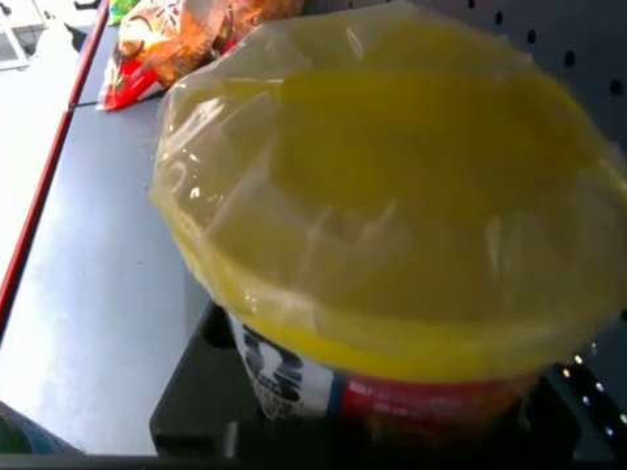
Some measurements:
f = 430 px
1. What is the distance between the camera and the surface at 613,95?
The camera depth at the surface at 613,95 is 153 millimeters.
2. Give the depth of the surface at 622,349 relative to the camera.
The distance from the camera to the surface at 622,349 is 172 millimeters.
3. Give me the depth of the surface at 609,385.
In this image, the depth of the surface at 609,385 is roughly 181 millimeters.
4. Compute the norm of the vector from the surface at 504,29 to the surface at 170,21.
In the real scene, the surface at 504,29 and the surface at 170,21 are separated by 369 millimeters, point to point.
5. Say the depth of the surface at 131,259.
In camera coordinates, the surface at 131,259 has a depth of 322 millimeters.
